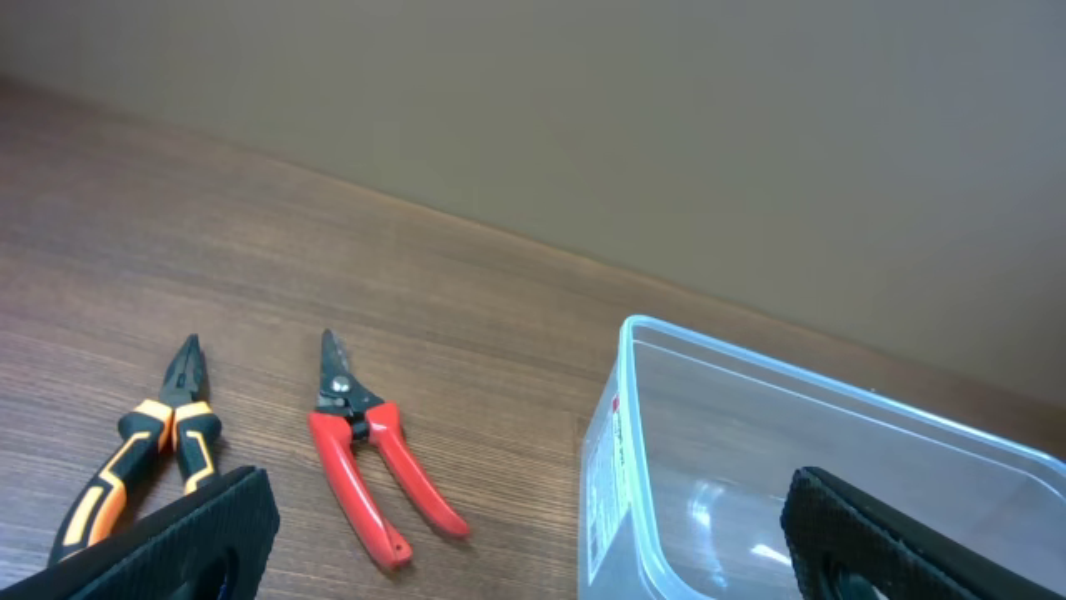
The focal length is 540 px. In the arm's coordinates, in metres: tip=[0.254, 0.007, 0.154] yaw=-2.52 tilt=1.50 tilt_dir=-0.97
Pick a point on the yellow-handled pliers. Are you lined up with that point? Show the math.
Yellow-handled pliers: pixel (175, 419)
Going straight down, the gripper lands: below the picture
Gap right in the picture ~ -0.131 m
Gap up in the picture ~ 0.130 m
Picture right, in the arm's axes = (cos(yaw), sin(yaw)) = (cos(-2.52), sin(-2.52)) = (-0.813, -0.582)
Picture up, in the arm's axes = (-sin(yaw), cos(yaw)) = (0.582, -0.813)
Move = gap right * picture right + gap up * picture up = -0.131 * (-0.813, -0.582) + 0.130 * (0.582, -0.813) = (0.182, -0.029) m
Target = tip + move = (0.254, 0.007) + (0.182, -0.029) = (0.436, -0.022) m
Distance to move = sqrt(0.182**2 + (-0.029)**2) = 0.184 m
Lined up (within 0.02 m)? 0.184 >= 0.02, so no
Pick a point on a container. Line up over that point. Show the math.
Container: pixel (717, 417)
Going straight down, the gripper lands: below the picture
Gap right in the picture ~ 0.165 m
Gap up in the picture ~ 0.198 m
Picture right, in the arm's axes = (cos(yaw), sin(yaw)) = (cos(-2.52), sin(-2.52)) = (-0.813, -0.582)
Picture up, in the arm's axes = (-sin(yaw), cos(yaw)) = (0.582, -0.813)
Move = gap right * picture right + gap up * picture up = 0.165 * (-0.813, -0.582) + 0.198 * (0.582, -0.813) = (-0.019, -0.257) m
Target = tip + move = (0.254, 0.007) + (-0.019, -0.257) = (0.235, -0.250) m
Distance to move = sqrt((-0.019)**2 + (-0.257)**2) = 0.258 m
Lined up to begin with (within 0.02 m)? 0.258 >= 0.02, so no
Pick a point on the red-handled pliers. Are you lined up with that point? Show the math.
Red-handled pliers: pixel (353, 415)
Going straight down, the gripper lands: below the picture
Gap right in the picture ~ -0.053 m
Gap up in the picture ~ 0.167 m
Picture right, in the arm's axes = (cos(yaw), sin(yaw)) = (cos(-2.52), sin(-2.52)) = (-0.813, -0.582)
Picture up, in the arm's axes = (-sin(yaw), cos(yaw)) = (0.582, -0.813)
Move = gap right * picture right + gap up * picture up = -0.053 * (-0.813, -0.582) + 0.167 * (0.582, -0.813) = (0.140, -0.105) m
Target = tip + move = (0.254, 0.007) + (0.140, -0.105) = (0.394, -0.098) m
Distance to move = sqrt(0.140**2 + (-0.105)**2) = 0.175 m
Lined up (within 0.02 m)? 0.175 >= 0.02, so no
